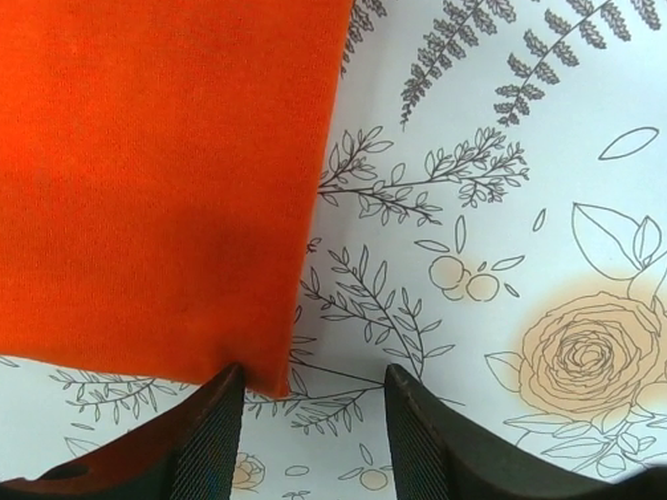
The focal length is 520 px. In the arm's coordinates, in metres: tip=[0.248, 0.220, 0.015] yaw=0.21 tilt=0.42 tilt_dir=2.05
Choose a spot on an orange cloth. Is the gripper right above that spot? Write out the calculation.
Orange cloth: pixel (109, 147)
Going straight down, the gripper lands at: (314, 367)
Error right in the image ≈ -0.050 m
Error up in the image ≈ 0.063 m
Image right, in the arm's axes = (cos(yaw), sin(yaw)) = (cos(0.21), sin(0.21)) = (0.978, 0.208)
Image up, in the arm's axes = (-sin(yaw), cos(yaw)) = (-0.208, 0.978)
Move = error right × image right + error up × image up = -0.050 × (0.978, 0.208) + 0.063 × (-0.208, 0.978) = (-0.062, 0.051) m
Target = tip + move = (0.248, 0.220) + (-0.062, 0.051) = (0.186, 0.271) m
Length of the move = √((-0.062)² + 0.051²) = 0.080 m
Lined up (within 0.02 m)? 0.080 ≥ 0.02, so no
